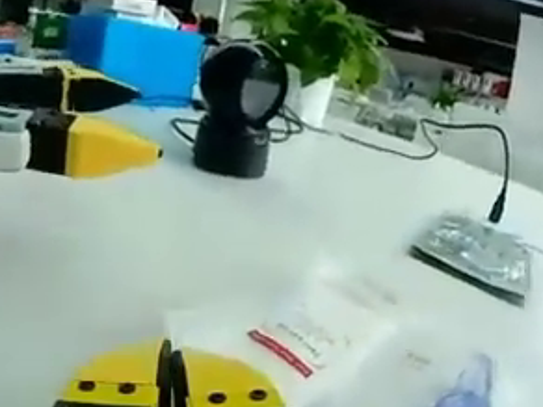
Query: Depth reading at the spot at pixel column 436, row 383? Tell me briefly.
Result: 165 mm.
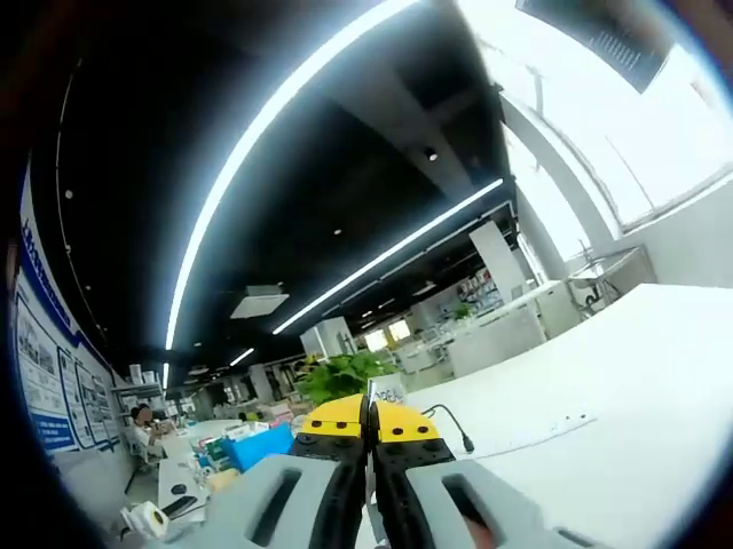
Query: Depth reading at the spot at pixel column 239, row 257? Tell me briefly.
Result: 2891 mm.
